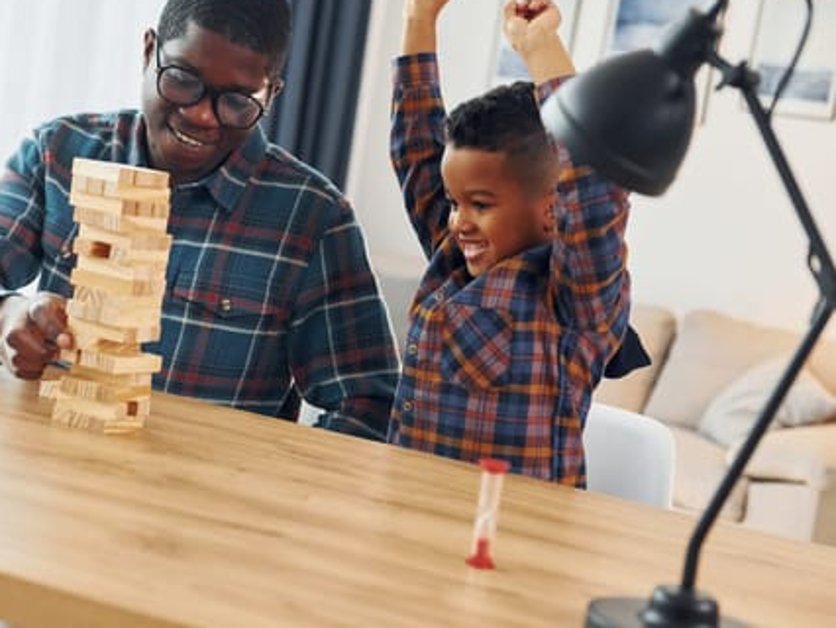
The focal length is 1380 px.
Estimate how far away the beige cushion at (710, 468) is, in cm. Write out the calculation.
Endpoints: (696, 433), (696, 514)
Actual size ~ 23.7 cm
Apparent size = 514 - 433 = 81 px
Distance from the camera = focal length * actual size / apparent size = 1380 * 23.7 / 81 = 403.8 cm
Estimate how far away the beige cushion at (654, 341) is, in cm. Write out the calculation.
Endpoints: (661, 306), (616, 407)
Actual size ~ 38.5 cm
Apparent size = sqrt((661 - 616)**2 + (407 - 306)**2) = 111 px
Distance from the camera = focal length * actual size / apparent size = 1380 * 38.5 / 111 = 478.6 cm
